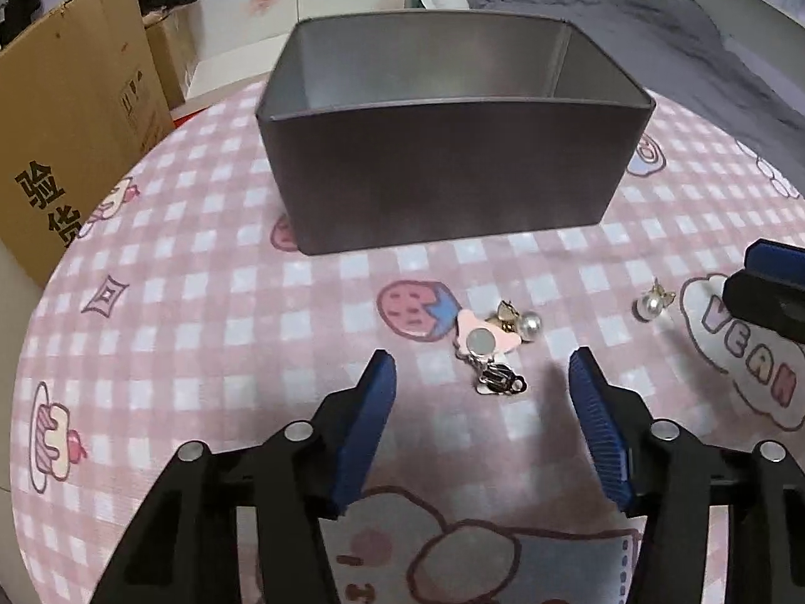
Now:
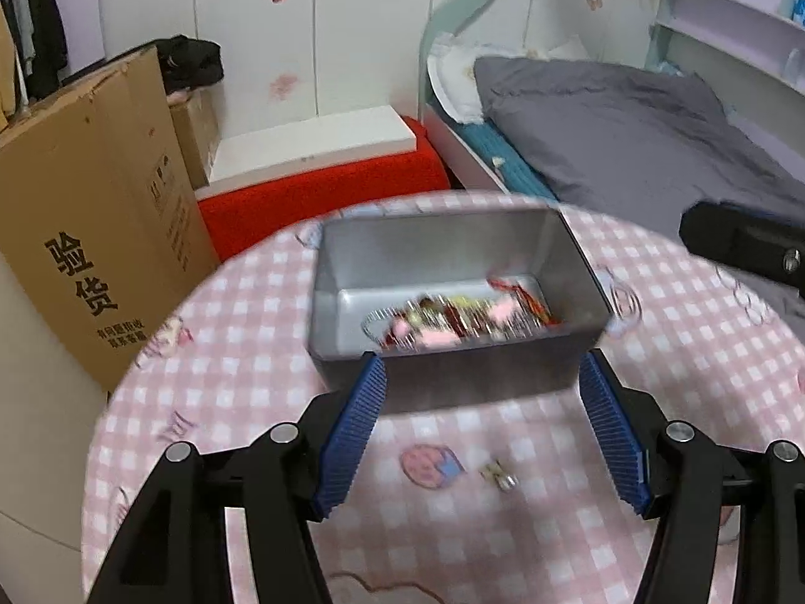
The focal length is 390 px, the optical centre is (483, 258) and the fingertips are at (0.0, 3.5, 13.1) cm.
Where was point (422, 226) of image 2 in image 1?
[410, 25]
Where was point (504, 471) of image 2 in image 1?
[519, 316]
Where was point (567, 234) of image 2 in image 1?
[587, 41]
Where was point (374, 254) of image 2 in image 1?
[352, 55]
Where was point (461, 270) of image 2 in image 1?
[457, 85]
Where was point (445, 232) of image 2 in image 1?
[439, 36]
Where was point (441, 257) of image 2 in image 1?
[433, 70]
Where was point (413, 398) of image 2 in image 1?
[396, 229]
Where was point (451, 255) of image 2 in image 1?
[446, 68]
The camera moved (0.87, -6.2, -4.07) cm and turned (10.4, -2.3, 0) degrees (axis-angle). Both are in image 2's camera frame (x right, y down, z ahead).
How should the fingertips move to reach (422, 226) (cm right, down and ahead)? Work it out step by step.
Match in image 1: (410, 25)
Lens distortion: too large to triangulate
Depth: about 22.5 cm
Right of the camera = (x - centre x) * depth / focal length = (422 - 483) * 22.5 / 390 = -3.5 cm
Down from the camera = (y - centre y) * depth / focal length = (226 - 258) * 22.5 / 390 = -1.8 cm
From the fingertips = (right, down, depth) - fingertips = (-3.5, -1.8, 22.5) - (0.0, 3.5, 13.1) = (-3.5, -5.3, 9.4) cm
Between the fingers? no
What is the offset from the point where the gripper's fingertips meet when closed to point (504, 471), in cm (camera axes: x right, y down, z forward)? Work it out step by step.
Match in image 1: (519, 316)
Lens distortion: too large to triangulate
Depth: about 17.7 cm
Right of the camera: about 1.1 cm
Down from the camera: about 10.9 cm
From the fingertips = (right, down, depth) - fingertips = (1.1, 10.9, 17.7) - (0.0, 3.5, 13.1) = (1.1, 7.4, 4.6) cm
Between the fingers? no
